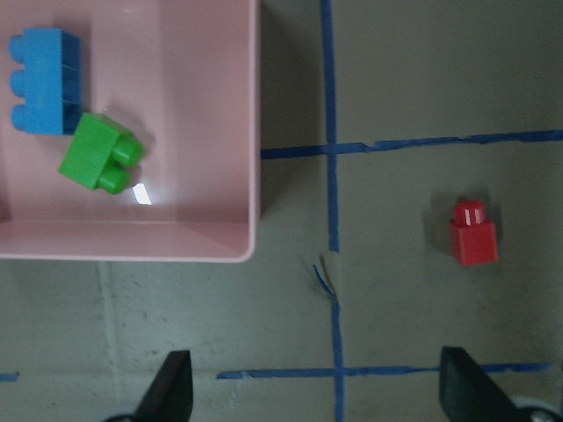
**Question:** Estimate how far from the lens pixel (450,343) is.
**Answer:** Roughly 42.6 cm.

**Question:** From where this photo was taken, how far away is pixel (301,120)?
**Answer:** It's roughly 39.6 cm from the lens.

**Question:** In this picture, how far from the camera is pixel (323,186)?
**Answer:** Around 40.6 cm.

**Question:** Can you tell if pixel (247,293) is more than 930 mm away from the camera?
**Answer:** No

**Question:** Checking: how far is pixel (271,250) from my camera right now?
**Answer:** Pixel (271,250) sits about 42.2 cm away.

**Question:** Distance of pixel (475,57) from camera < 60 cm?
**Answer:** Yes

